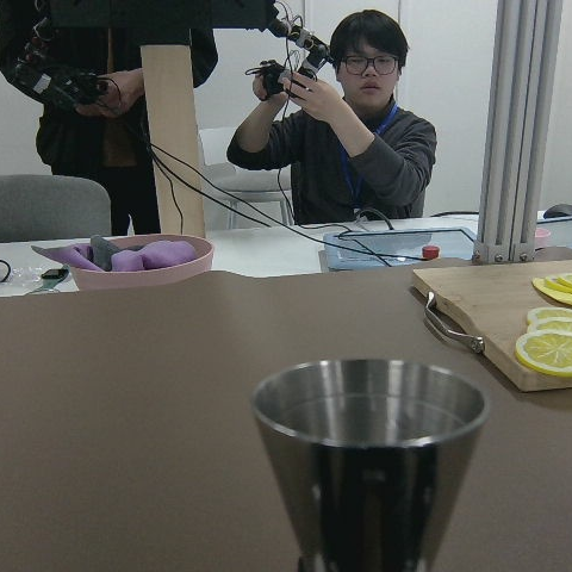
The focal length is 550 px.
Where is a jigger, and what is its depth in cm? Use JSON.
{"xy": [383, 422], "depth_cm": 13.9}
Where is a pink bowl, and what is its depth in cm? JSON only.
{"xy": [86, 279], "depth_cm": 69.8}
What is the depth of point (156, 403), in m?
0.39
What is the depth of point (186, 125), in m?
1.13
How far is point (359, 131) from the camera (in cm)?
125.7
